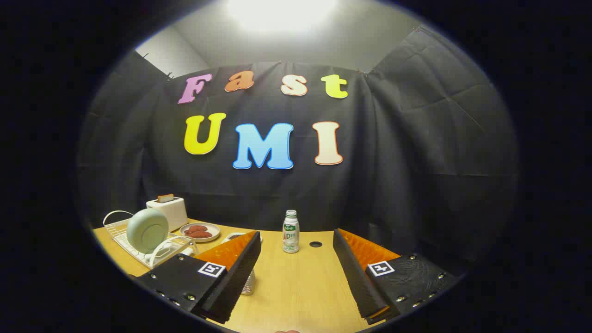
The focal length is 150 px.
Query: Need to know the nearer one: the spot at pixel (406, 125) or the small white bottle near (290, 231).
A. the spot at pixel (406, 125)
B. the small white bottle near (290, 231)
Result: B
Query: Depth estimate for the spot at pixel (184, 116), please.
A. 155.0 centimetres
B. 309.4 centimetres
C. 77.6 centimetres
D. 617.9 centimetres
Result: C
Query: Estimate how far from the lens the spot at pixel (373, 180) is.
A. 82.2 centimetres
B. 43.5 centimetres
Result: A
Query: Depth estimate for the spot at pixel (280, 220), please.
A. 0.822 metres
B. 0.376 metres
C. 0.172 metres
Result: A
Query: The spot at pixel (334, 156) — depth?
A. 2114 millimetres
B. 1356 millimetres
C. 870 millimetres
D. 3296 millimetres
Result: C
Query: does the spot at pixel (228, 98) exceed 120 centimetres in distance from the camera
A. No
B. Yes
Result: A
